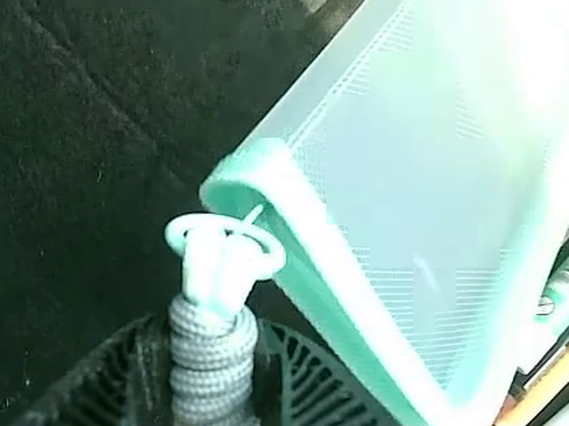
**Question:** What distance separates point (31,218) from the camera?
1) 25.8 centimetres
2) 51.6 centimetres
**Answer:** 1

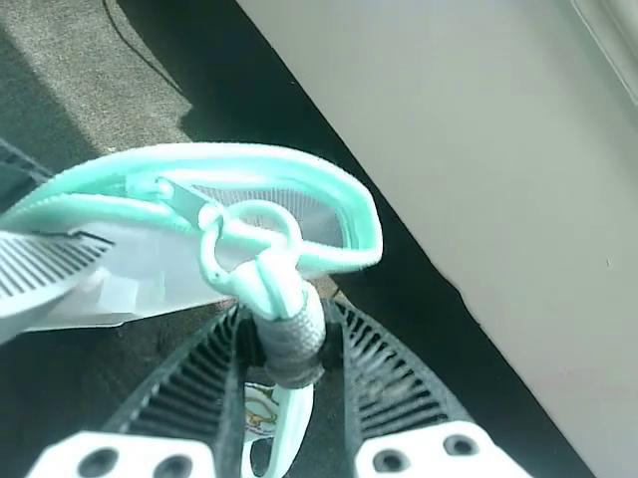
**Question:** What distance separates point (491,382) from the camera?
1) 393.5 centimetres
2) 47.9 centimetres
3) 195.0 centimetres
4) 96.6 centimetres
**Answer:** 2

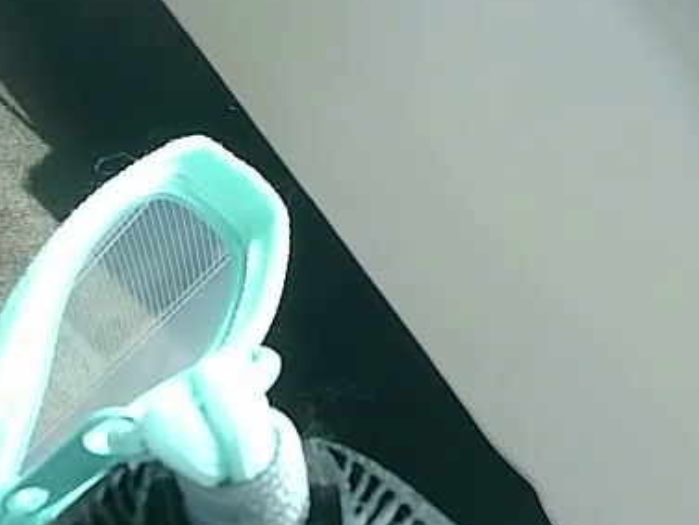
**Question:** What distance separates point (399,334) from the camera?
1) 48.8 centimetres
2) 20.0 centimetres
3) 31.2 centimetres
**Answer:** 1

